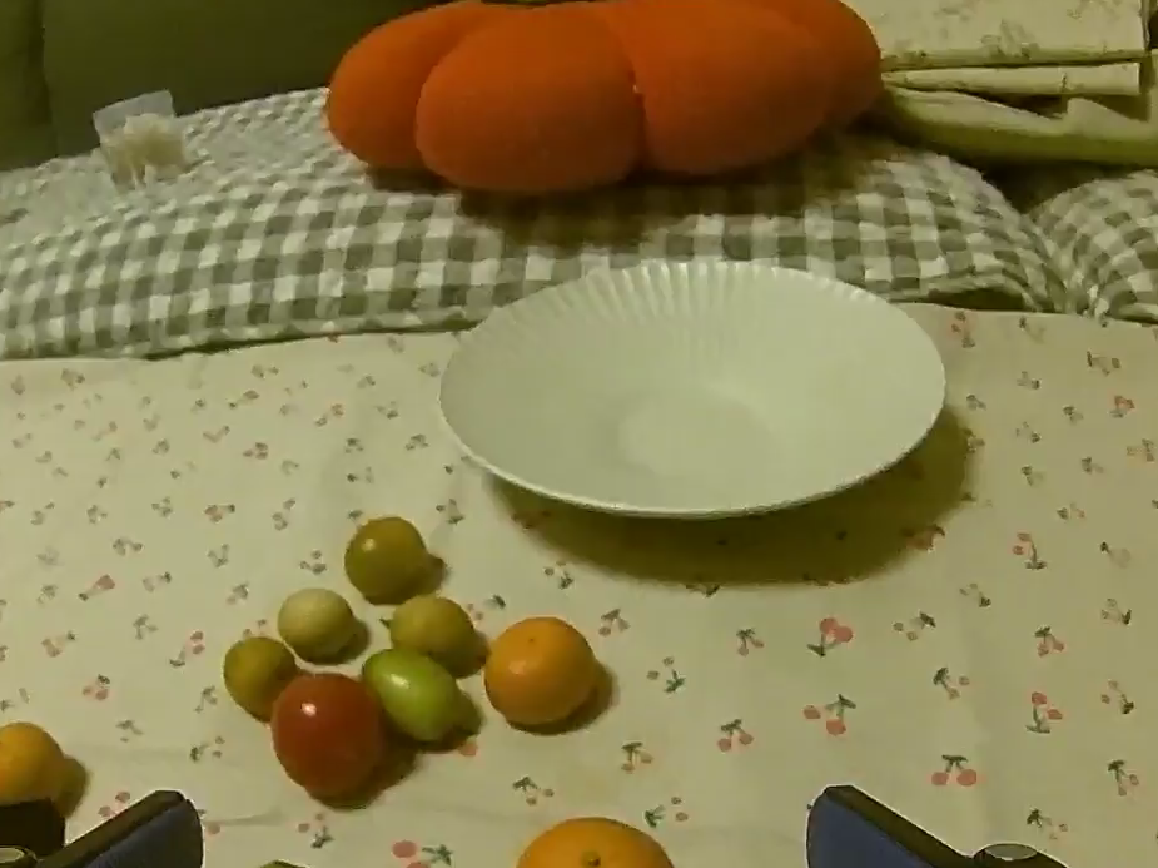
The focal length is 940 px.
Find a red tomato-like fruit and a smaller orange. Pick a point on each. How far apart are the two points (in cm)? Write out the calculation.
Red tomato-like fruit: at (328, 733), depth ~ 27.1 cm
Smaller orange: at (15, 760), depth ~ 28.2 cm
Gap across the image ~ 11.5 cm
Depth gap = 28.2 - 27.1 = 1.1 cm
Total distance = sqrt(gap across the image**2 + depth gap**2) = sqrt(11.5**2 + 1.1**2) = 11.6 cm
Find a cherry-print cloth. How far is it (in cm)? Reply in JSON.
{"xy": [1114, 631], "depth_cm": 27.6}
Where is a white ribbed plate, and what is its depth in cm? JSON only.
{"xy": [669, 387], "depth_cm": 42.8}
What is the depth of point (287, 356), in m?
0.53
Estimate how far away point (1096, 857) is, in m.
0.22
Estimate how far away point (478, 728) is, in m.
0.30
